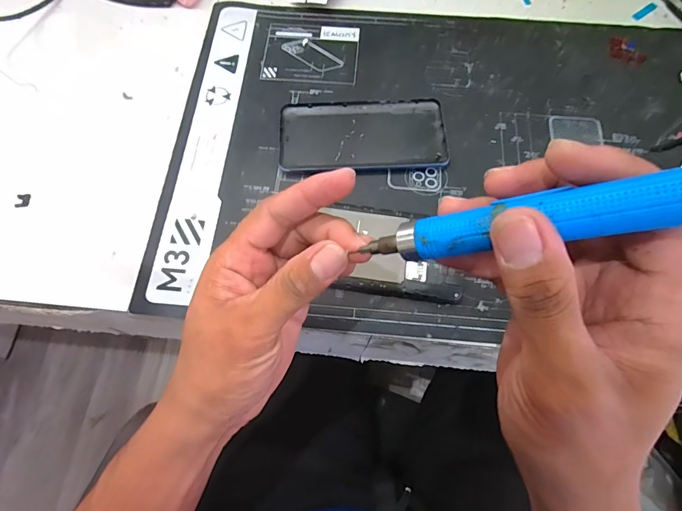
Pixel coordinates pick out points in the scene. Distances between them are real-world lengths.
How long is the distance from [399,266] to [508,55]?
0.26m

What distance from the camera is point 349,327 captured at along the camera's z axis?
1.034ft

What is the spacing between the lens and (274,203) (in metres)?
0.22

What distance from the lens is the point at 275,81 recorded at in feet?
1.33

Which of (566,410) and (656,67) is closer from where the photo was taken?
(566,410)

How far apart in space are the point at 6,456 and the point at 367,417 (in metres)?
1.00

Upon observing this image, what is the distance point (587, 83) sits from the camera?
0.40 m

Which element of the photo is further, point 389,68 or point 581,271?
point 389,68

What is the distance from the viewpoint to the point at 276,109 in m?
0.39

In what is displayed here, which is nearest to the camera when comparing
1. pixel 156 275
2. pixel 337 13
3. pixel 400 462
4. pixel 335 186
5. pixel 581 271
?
pixel 581 271

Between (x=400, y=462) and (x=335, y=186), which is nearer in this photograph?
(x=335, y=186)

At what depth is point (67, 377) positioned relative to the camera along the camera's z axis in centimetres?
105.9

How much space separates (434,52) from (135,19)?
31.3 cm

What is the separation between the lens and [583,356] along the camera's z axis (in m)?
0.15

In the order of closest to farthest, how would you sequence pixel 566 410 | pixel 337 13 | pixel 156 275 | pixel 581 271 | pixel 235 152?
pixel 566 410 → pixel 581 271 → pixel 156 275 → pixel 235 152 → pixel 337 13

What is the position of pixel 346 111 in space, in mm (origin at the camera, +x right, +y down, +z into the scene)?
(5, -134, 387)

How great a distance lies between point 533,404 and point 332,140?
0.933 ft

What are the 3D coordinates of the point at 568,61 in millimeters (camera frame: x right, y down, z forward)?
(225, -192, 413)

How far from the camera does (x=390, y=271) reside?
0.32 m

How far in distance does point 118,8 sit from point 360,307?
1.351ft

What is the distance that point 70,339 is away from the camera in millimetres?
1086

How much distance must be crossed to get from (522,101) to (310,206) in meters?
0.28

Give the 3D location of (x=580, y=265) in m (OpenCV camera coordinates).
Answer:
(0.105, 0.004, 0.184)
